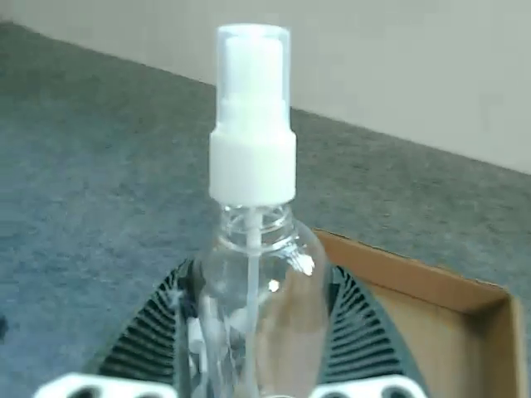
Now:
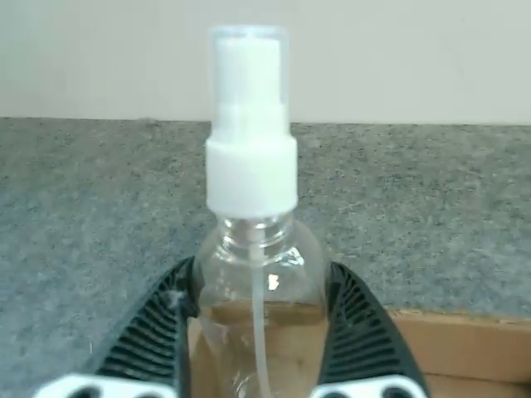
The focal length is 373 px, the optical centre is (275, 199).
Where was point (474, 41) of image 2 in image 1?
[500, 109]
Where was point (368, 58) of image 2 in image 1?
[426, 100]
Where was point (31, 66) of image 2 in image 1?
[179, 36]
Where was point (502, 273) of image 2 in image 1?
[470, 258]
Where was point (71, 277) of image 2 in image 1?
[207, 196]
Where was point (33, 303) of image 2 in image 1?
[184, 206]
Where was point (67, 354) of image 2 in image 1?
[208, 240]
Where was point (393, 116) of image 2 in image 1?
[432, 142]
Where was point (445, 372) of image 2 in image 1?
[421, 297]
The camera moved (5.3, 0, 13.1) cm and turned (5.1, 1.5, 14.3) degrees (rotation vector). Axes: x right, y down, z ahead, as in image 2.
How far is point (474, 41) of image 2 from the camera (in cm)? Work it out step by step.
In image 1: (500, 109)
Lens distortion: small
Corrected for the turn = (500, 109) rotated by (-5.1, -1.5, -14.3) degrees = (458, 95)
Disparity in y = 95 - 41 = 54 px
Pixels from centre = 95 - 199 = -104 px
Depth = (focal length × move down - pixels from centre × move ahead) / disparity = (373 × 0 - (-104) × 13.1) / 54 = (0 - (-1362.4)) / 54 = 1362.4 / 54 = 25.2 cm
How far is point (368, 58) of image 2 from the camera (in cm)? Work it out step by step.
In image 1: (426, 100)
Lens distortion: small
Corrected for the turn = (426, 100) rotated by (-5.1, -1.5, -14.3) degrees = (387, 104)
Disparity in y = 104 - 58 = 46 px
Pixels from centre = 104 - 199 = -95 px
Depth = (focal length × move down - pixels from centre × move ahead) / disparity = (373 × 0 - (-95) × 13.1) / 46 = (0 - (-1244.5)) / 46 = 1244.5 / 46 = 27.1 cm
